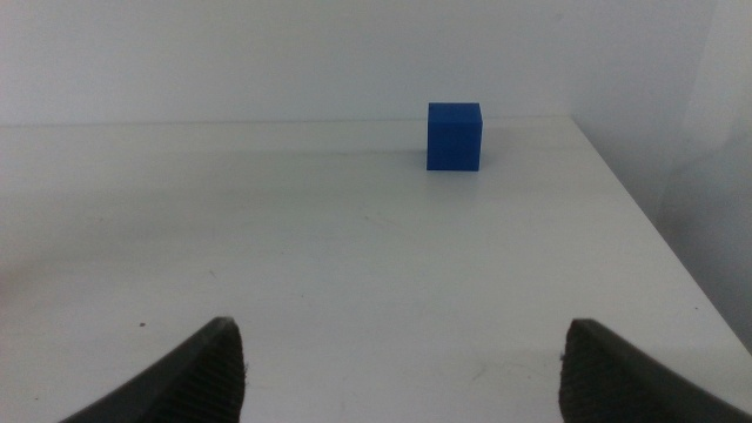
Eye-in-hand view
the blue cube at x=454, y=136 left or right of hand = right
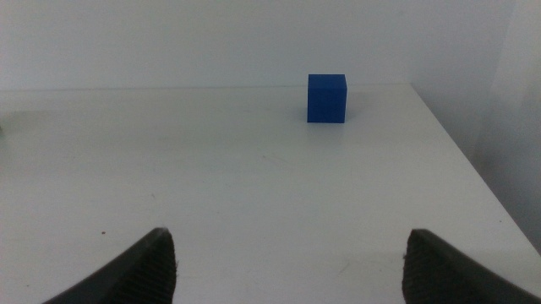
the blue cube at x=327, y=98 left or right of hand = right
